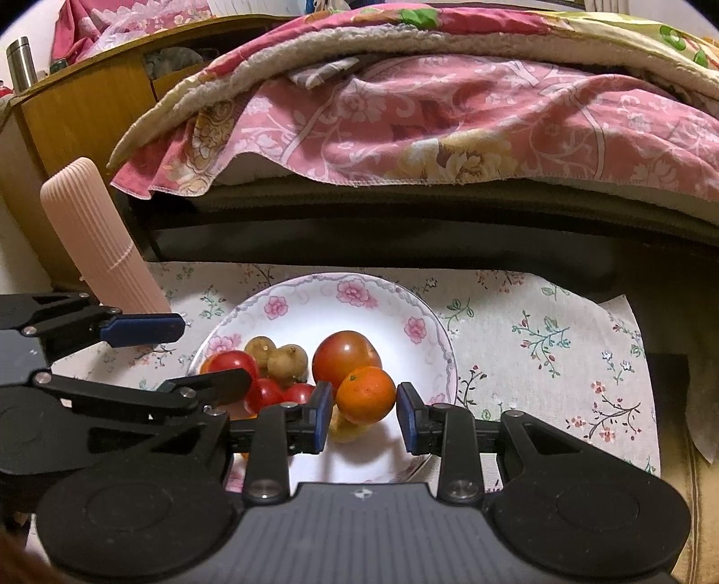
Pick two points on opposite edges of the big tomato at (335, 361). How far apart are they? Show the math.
True size ≈ 4.0 cm
Opposite edges: (312, 374), (371, 343)
Size in pixels = √((371 - 312)² + (374 - 343)²) = 67 px
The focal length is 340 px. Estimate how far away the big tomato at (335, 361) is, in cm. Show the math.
Distance = focal length × true size / size in pixels = 340 × 4.0 / 67 = 20.3 cm
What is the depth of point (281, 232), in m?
0.30
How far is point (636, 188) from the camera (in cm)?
18.9
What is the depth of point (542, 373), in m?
0.20
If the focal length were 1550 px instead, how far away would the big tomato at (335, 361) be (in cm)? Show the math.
Distance = focal length × true size / size in pixels = 1550 × 4.0 / 67 = 92.5 cm
